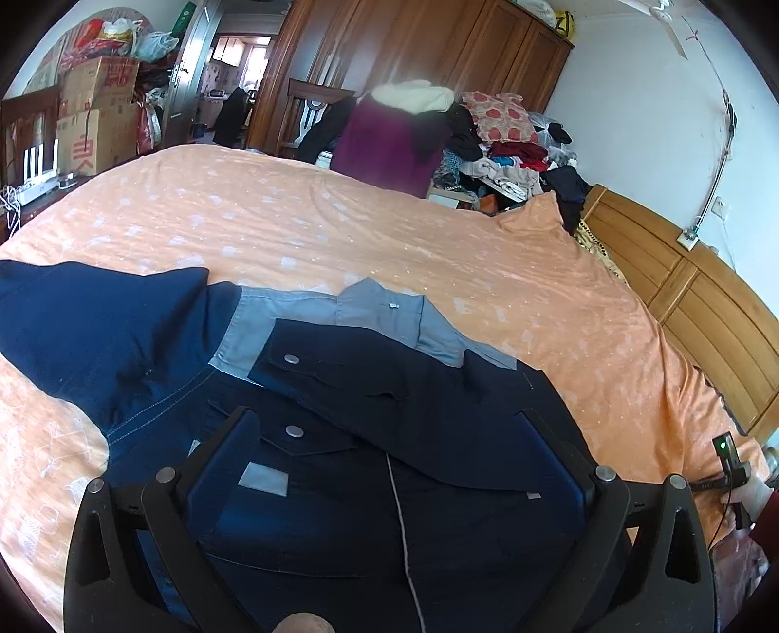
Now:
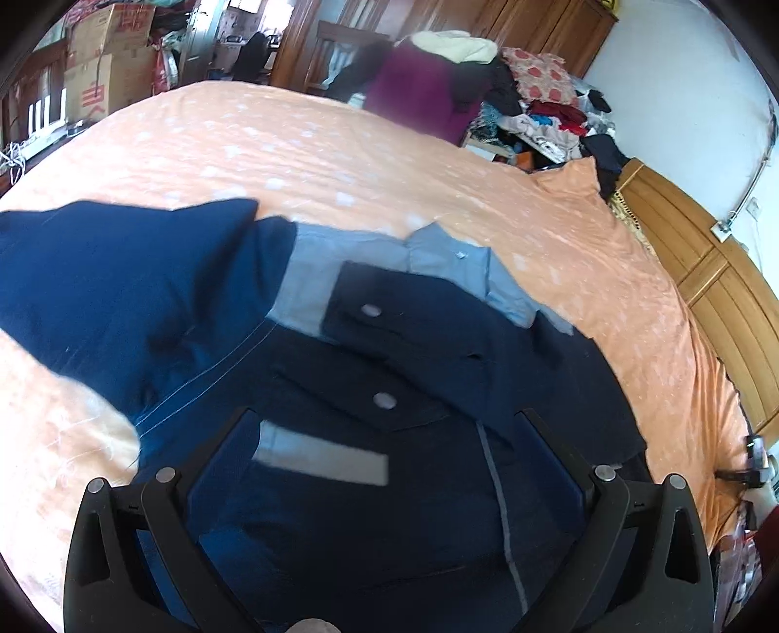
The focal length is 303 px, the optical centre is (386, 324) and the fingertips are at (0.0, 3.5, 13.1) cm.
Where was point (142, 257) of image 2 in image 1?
[117, 315]
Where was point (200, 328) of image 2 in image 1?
[157, 371]
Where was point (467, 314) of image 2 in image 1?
[384, 359]
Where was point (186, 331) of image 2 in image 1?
[146, 372]
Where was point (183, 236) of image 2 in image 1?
[148, 298]
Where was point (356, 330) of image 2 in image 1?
[275, 375]
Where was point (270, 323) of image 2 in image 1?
[211, 369]
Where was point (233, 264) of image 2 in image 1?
[186, 321]
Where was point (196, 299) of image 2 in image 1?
[154, 349]
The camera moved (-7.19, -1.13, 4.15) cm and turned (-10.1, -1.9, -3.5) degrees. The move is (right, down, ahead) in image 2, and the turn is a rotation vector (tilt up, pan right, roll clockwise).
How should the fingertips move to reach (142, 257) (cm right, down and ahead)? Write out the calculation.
In image 1: (117, 315)
Lens distortion: too large to triangulate
Depth ≈ 17.9 cm
Right of the camera ≈ -19.5 cm
Down from the camera ≈ -5.3 cm
Offset = (right, down, depth) - fingertips = (-19.5, -5.3, 17.9) - (0.0, 3.5, 13.1) = (-19.5, -8.8, 4.8) cm
Between the fingers? no
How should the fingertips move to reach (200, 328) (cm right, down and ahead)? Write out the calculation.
In image 1: (157, 371)
Lens distortion: too large to triangulate
Depth ≈ 17.6 cm
Right of the camera ≈ -12.5 cm
Down from the camera ≈ 0.3 cm
Offset = (right, down, depth) - fingertips = (-12.5, 0.3, 17.6) - (0.0, 3.5, 13.1) = (-12.5, -3.2, 4.5) cm
Between the fingers? no
